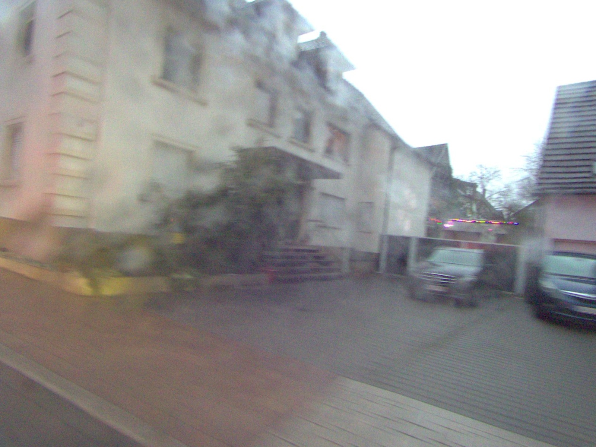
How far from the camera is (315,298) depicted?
8233 millimetres

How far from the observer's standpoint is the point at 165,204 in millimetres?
7398

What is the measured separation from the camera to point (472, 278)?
9116 mm

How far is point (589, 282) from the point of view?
7540 mm

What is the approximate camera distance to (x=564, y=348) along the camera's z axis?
604 centimetres

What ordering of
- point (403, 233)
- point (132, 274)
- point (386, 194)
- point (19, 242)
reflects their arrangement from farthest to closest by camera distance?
point (403, 233) → point (386, 194) → point (19, 242) → point (132, 274)

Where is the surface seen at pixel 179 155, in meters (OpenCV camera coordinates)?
(-3.00, -1.66, 9.45)

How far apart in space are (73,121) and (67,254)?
112 inches

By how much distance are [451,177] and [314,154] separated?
28.4m

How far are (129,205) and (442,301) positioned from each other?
7.91m

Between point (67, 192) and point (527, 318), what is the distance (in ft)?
33.6

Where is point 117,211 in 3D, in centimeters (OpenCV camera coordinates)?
(-392, -26, 810)

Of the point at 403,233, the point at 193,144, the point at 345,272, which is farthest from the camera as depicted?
the point at 403,233

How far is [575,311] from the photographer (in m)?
7.54

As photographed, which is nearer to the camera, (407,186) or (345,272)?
(345,272)

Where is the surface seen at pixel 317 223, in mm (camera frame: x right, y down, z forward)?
(765, -8, 14252)

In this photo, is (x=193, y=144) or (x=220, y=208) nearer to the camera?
(x=220, y=208)

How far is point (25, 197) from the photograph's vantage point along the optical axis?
8.05 meters

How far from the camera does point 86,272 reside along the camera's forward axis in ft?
19.2

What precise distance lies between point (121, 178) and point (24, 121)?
2567 mm

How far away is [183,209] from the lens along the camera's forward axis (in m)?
7.99

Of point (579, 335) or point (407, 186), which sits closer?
point (579, 335)

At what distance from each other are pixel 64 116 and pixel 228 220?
365 cm
